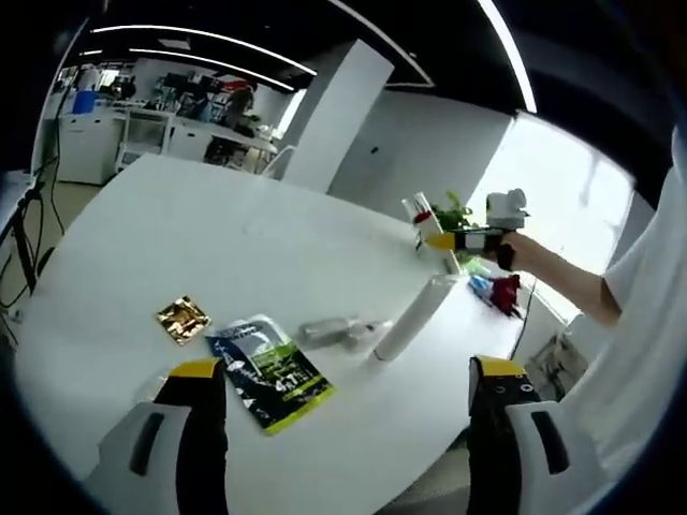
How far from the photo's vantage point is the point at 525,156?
70.83 inches

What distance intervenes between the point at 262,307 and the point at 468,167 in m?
2.769

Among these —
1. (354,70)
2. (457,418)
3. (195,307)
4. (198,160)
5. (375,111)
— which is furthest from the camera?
(375,111)

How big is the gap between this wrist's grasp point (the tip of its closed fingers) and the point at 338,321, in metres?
0.246

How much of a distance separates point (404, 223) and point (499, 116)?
2089 millimetres

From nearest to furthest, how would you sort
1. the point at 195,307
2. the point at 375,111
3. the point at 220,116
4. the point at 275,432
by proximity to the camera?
1. the point at 275,432
2. the point at 195,307
3. the point at 220,116
4. the point at 375,111

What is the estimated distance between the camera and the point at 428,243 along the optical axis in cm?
36.3

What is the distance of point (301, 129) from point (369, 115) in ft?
5.522

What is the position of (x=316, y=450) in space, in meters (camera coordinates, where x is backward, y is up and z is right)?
(-0.184, -0.216, -0.036)

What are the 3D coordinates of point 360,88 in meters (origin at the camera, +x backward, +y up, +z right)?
(-2.371, 2.196, 0.155)

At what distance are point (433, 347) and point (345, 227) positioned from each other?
0.577 meters

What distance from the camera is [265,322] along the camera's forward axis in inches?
12.61

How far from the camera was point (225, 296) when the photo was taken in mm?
321

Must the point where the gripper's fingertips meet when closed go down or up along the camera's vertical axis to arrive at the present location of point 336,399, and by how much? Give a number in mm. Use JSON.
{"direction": "down", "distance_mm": 140}

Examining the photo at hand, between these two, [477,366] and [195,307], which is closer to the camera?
[477,366]

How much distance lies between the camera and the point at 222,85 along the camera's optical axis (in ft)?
10.285

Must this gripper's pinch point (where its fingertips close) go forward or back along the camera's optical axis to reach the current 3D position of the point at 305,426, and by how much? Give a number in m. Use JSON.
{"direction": "forward", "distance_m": 0.082}

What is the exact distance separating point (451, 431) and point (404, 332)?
0.691 feet

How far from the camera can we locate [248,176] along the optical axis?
928mm

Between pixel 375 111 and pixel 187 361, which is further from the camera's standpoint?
pixel 375 111

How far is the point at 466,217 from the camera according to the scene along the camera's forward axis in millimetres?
1025

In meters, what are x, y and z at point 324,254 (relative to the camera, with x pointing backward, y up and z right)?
(-0.615, 0.006, -0.064)

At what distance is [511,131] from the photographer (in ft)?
6.206

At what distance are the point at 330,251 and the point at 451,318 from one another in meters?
0.429

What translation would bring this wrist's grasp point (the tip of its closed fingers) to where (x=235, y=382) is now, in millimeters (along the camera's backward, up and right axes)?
(-87, -96, -129)

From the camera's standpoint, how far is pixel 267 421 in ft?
0.624
